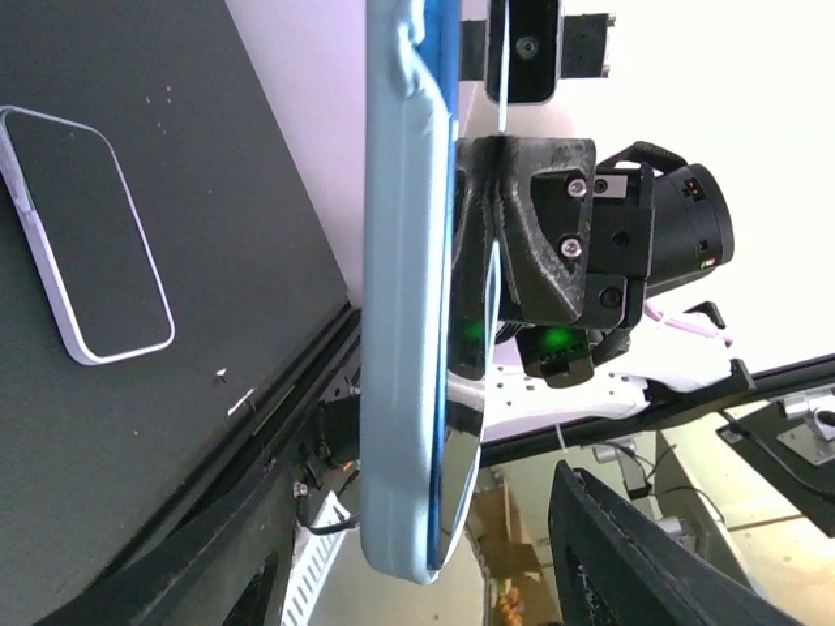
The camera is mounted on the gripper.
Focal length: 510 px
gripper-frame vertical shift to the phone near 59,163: Up: 0.9 inches
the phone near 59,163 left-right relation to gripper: Left
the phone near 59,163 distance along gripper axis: 9.1 inches
